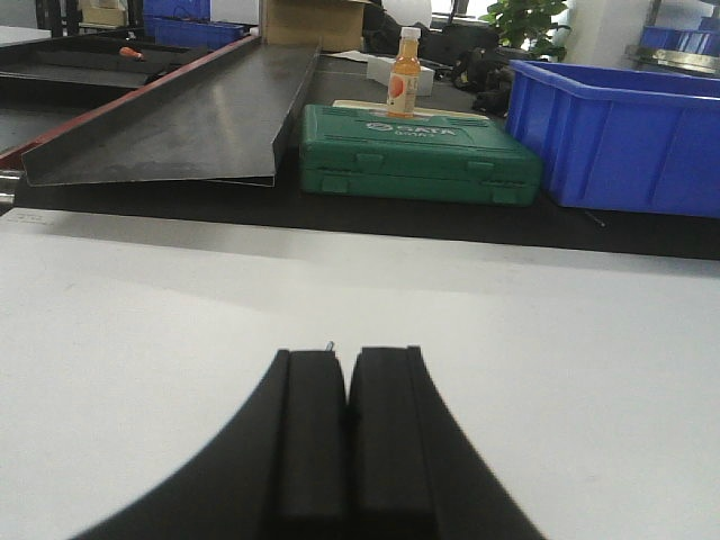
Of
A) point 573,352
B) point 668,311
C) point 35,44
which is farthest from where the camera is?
point 35,44

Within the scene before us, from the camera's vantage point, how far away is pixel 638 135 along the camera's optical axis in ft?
2.51

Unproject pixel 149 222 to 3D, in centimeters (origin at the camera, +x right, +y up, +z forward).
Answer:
(-25.7, 2.9, 72.6)

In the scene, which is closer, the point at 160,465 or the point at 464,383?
the point at 160,465

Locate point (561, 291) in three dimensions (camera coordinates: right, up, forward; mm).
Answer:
(253, -56, 659)

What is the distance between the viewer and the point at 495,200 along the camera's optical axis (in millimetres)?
789

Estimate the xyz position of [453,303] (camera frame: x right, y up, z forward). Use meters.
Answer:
(0.117, -0.064, 0.609)

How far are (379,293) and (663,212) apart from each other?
47.7 centimetres

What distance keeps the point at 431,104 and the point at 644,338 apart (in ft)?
3.63

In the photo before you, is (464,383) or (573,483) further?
(464,383)

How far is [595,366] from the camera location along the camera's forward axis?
1.716ft

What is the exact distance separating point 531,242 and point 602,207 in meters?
0.13

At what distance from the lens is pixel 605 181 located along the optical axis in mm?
795

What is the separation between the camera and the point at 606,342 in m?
0.56

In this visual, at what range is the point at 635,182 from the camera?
79.6 centimetres

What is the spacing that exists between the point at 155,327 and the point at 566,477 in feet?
1.17

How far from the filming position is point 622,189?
800mm

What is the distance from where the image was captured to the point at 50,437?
1.237ft

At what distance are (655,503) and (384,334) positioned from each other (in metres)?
0.25

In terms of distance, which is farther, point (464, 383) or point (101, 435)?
point (464, 383)

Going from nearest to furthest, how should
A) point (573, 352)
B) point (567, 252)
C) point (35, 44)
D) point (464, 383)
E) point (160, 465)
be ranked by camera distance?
point (160, 465) → point (464, 383) → point (573, 352) → point (567, 252) → point (35, 44)

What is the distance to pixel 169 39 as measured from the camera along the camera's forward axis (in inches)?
113.29

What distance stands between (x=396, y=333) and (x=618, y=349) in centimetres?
22.1
